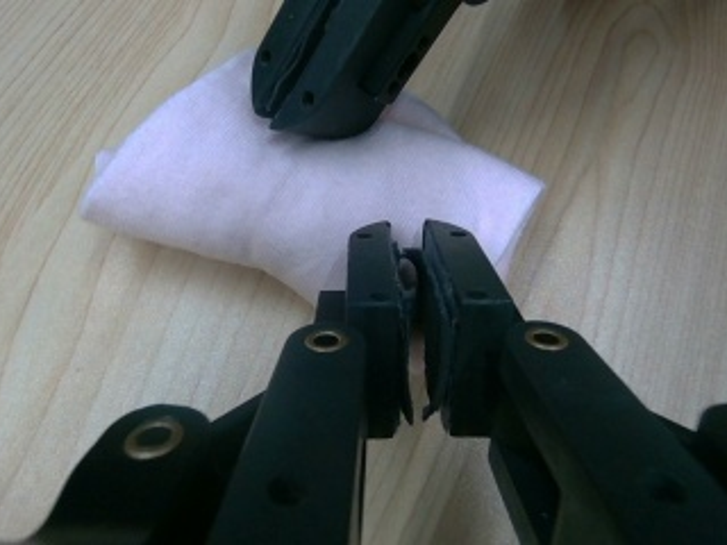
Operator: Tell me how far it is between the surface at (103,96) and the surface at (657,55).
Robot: 17.0 centimetres
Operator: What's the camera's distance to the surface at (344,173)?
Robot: 10.4 centimetres
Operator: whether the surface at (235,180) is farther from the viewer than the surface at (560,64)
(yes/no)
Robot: no
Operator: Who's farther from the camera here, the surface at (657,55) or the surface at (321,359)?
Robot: the surface at (657,55)
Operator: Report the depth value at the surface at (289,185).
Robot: 10.6 centimetres
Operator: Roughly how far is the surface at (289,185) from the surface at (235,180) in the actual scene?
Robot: 1.2 centimetres
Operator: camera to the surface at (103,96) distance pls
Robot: 15.4 centimetres
